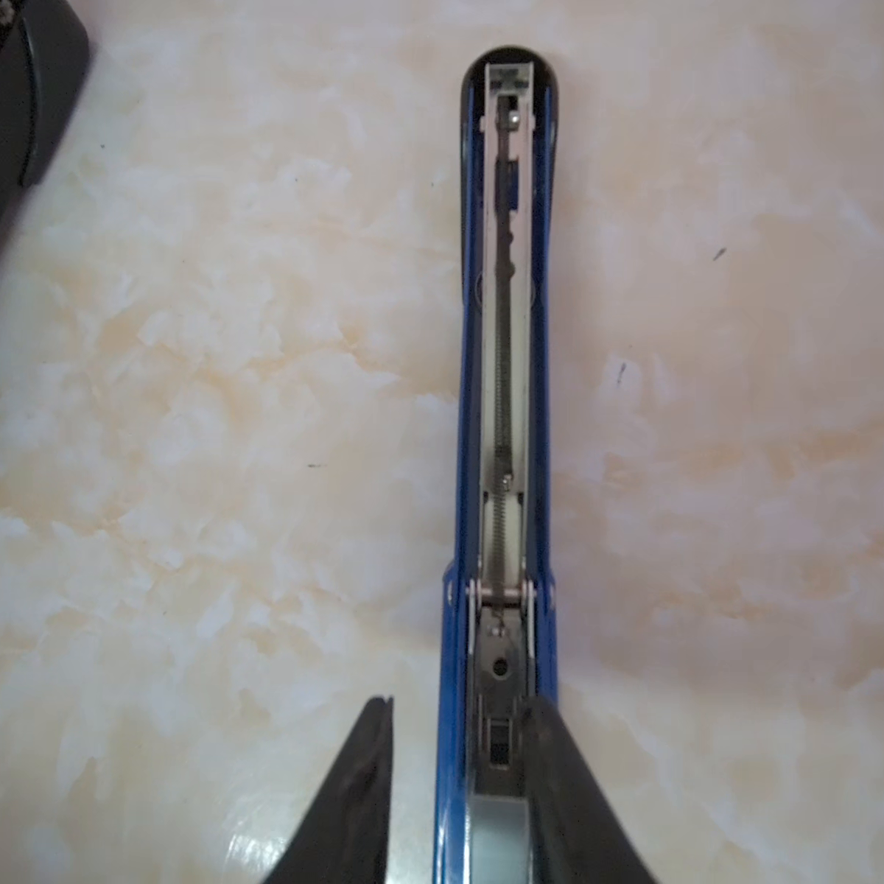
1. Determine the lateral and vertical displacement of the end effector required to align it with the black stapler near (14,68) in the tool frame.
5.6 inches to the left / 4.6 inches up
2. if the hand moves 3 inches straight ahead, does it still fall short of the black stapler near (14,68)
Yes
